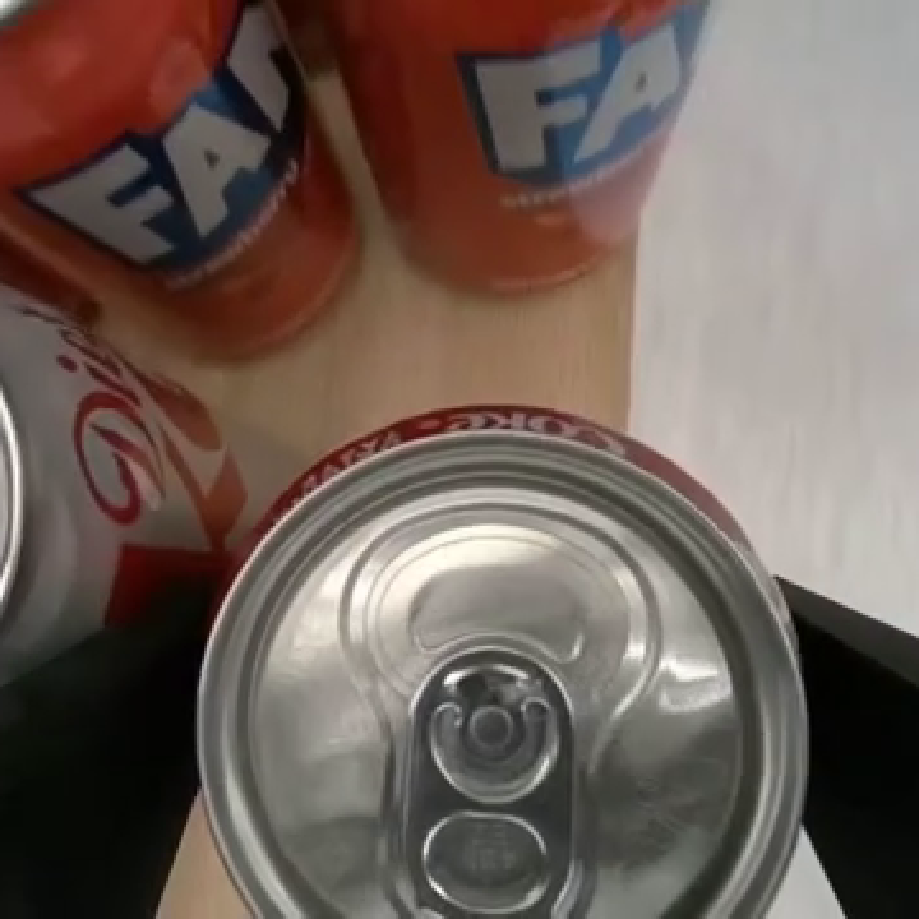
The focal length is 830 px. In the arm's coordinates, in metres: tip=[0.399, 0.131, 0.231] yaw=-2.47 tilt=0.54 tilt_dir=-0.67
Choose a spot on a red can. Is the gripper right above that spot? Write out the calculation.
Red can: at (519, 93)
Where the gripper would land: (473, 611)
Offset right in the image ≈ 0.008 m
Offset up in the image ≈ 0.071 m
Image right, in the arm's axes = (cos(yaw), sin(yaw)) = (cos(-2.47), sin(-2.47)) = (-0.783, -0.622)
Image up, in the arm's axes = (-sin(yaw), cos(yaw)) = (0.622, -0.783)
Move = offset right × image right + offset up × image up = 0.008 × (-0.783, -0.622) + 0.071 × (0.622, -0.783) = (0.038, -0.061) m
Target = tip + move = (0.399, 0.131) + (0.038, -0.061) = (0.437, 0.070) m
Distance to move = √(0.038² + (-0.061)²) = 0.072 m
Lined up (within 0.02 m)? 0.072 ≥ 0.02, so no
